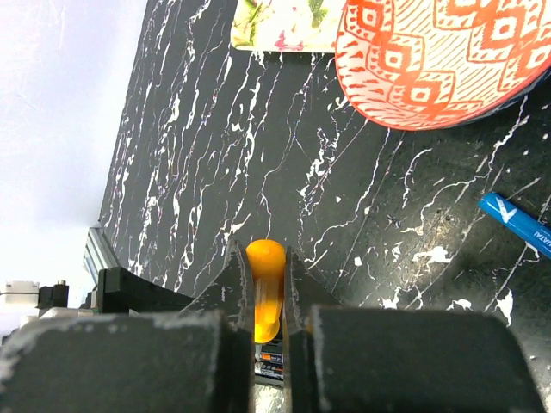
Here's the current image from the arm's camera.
Q1. Which one is deeper in the image, the surface at [441, 83] or the surface at [141, 46]?
A1. surface at [141, 46]

Q2. Which object, the surface at [226, 292] or the surface at [535, 103], has more distance to the camera?
A2. surface at [535, 103]

Q3. Is the camera closer to the surface at [433, 249] than to the surface at [527, 236]? (yes/no)
A3. No.

Q4. What is the distance between the camera and the surface at [419, 289], in centimetres? Leave out the unit.
A4. 20.3

Q5. Estimate, in the real 3D scene, the distance from the surface at [535, 103] to the surface at [433, 249]. Report lengths in centimetres. Leave out the unit.
A5. 9.2

